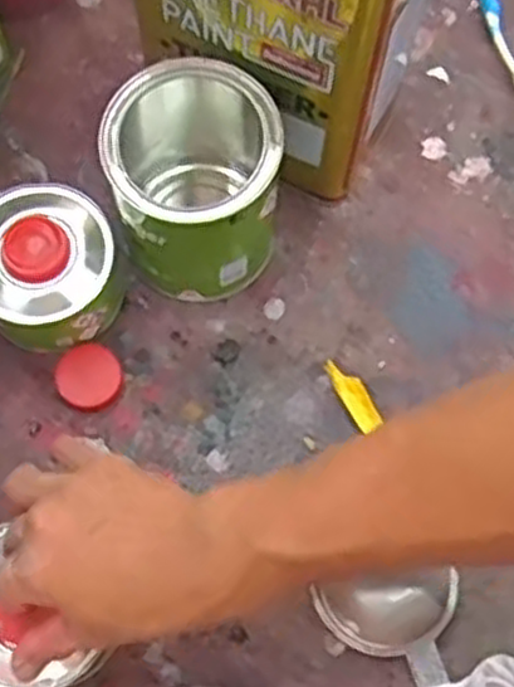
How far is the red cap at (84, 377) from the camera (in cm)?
63.6
